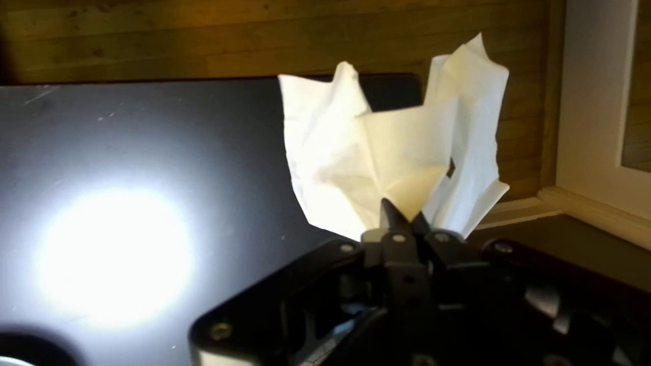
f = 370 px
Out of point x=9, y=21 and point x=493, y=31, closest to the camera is point x=9, y=21.
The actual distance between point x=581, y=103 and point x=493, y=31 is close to 12.8 in.
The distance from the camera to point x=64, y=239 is 13.1 in.
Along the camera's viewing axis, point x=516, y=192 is 46.3 in out.
